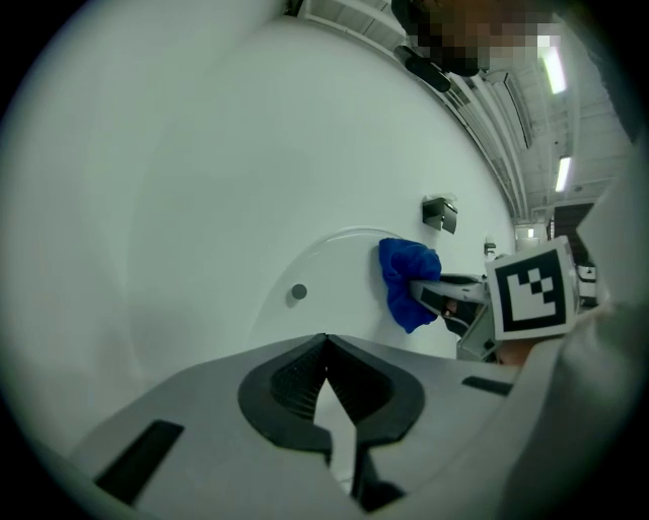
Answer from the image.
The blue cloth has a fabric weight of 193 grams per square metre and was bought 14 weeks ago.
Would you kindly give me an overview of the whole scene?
The view is through a fisheye lens, with grey and black gripper parts along the bottom and a large white surface behind them. To the right, another gripper device with a black and white square marker holds a blue cloth. A person's blurred head is at the top, and bright ceiling lights are visible at the upper right.
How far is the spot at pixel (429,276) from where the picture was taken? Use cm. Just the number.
17.6
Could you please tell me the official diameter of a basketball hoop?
18 inches (about 46 cm).
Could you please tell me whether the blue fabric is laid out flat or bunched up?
The blue fabric is bunched up.
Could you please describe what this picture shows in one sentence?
A wide-angle wrist camera view shows a gripper in front of a smooth white surface, with a second gripper device holding a bunched blue cloth.
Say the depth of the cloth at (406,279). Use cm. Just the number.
20.3
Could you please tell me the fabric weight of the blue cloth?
The fabric weight of the blue cloth is 193 grams per square metre.
